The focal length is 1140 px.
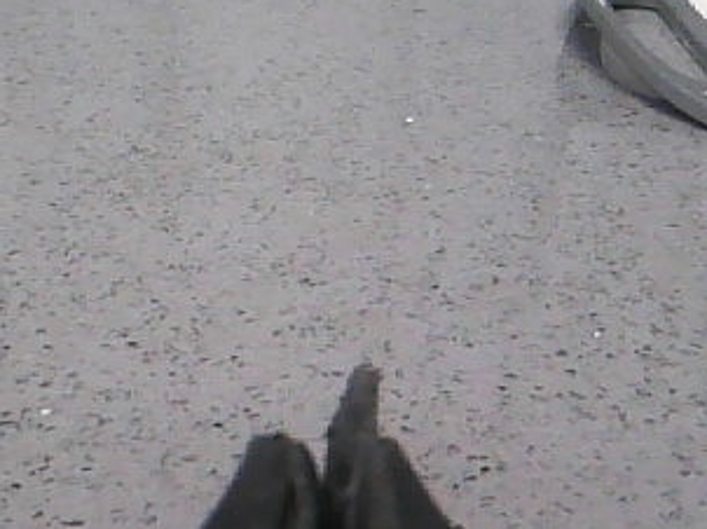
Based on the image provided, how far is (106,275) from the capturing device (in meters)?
0.29

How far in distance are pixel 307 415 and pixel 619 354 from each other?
0.08 meters

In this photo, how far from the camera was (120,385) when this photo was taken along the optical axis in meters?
0.25

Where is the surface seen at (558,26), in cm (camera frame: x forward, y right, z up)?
(50.0, 8.9, 10.3)

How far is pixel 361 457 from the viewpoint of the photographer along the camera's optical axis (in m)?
0.12

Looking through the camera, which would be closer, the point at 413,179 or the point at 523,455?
the point at 523,455

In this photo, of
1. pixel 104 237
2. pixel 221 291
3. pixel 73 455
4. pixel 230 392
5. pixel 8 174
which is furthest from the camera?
pixel 8 174

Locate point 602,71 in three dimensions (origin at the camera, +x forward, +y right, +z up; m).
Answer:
(0.449, 0.097, 0.075)

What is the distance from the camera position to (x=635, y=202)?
0.34 meters

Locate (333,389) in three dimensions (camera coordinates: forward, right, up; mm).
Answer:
(253, -4, -28)

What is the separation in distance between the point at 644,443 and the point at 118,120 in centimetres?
21.9

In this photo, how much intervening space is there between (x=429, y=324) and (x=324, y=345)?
28 mm

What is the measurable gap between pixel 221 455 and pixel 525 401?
0.07 meters

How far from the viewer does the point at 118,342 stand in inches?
10.46

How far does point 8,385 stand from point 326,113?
0.18 metres

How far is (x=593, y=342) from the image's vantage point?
0.28 metres

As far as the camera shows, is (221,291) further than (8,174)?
No

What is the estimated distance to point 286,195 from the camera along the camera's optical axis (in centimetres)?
34.0

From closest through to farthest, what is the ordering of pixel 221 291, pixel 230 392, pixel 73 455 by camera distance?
1. pixel 73 455
2. pixel 230 392
3. pixel 221 291

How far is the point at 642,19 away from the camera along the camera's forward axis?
0.51 meters

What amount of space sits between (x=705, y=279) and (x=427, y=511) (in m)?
0.22

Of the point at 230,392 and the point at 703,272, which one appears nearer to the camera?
the point at 230,392

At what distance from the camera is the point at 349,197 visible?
34.0 cm
